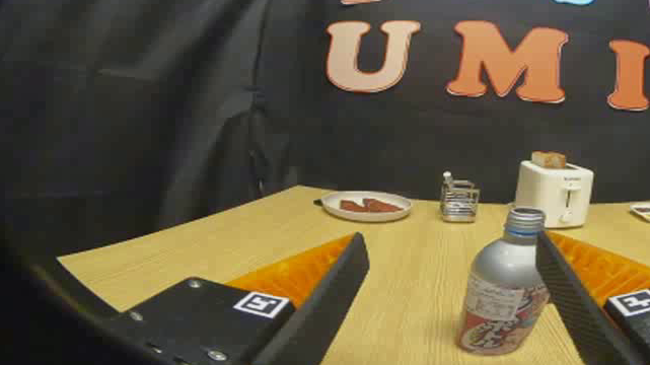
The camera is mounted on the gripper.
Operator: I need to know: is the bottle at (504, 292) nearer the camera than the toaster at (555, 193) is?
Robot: yep
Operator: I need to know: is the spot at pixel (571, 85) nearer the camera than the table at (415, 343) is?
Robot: nope
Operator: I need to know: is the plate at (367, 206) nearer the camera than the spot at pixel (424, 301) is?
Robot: nope
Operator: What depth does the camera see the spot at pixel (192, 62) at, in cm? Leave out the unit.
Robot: 80.7
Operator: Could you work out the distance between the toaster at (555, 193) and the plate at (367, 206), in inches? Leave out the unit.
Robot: 15.9
